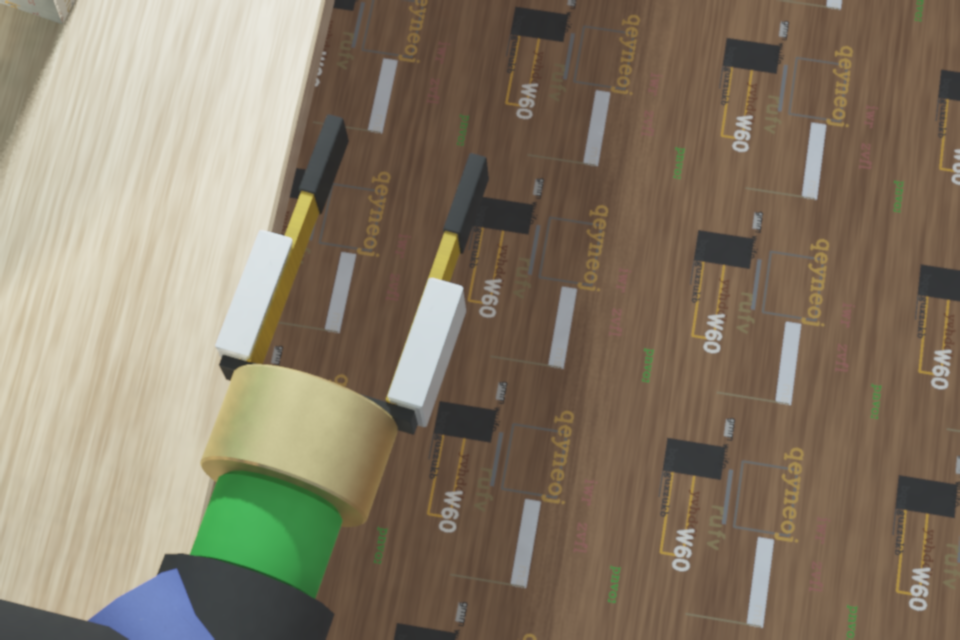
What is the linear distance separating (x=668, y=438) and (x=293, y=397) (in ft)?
3.708

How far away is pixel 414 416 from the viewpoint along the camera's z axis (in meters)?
0.925

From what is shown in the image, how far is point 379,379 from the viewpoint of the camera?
2018 millimetres

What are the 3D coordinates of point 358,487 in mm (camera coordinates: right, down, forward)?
(-52, 72, 903)

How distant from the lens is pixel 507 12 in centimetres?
216.9

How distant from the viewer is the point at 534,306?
204.6cm

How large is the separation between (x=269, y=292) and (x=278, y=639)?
160 millimetres

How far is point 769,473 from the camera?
198.0cm

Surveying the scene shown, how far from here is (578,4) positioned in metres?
2.172

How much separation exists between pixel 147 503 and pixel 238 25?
0.262 meters

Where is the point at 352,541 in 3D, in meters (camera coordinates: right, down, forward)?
(-0.118, 0.205, 1.958)

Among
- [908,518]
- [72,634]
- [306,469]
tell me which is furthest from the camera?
[908,518]

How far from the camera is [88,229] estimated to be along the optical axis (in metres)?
1.059

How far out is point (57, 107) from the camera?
108.5 cm

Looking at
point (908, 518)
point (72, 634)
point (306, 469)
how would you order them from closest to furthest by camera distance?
point (72, 634)
point (306, 469)
point (908, 518)

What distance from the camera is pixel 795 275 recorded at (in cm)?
205.6

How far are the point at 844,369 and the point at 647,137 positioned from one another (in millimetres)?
307

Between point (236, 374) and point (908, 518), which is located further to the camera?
point (908, 518)

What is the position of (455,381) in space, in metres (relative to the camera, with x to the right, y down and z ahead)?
(-0.023, 0.059, 2.017)

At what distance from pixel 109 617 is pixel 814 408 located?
4.073 ft

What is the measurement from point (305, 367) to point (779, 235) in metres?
0.481

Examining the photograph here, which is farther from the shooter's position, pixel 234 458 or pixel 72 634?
pixel 234 458

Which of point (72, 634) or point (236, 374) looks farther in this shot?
point (236, 374)
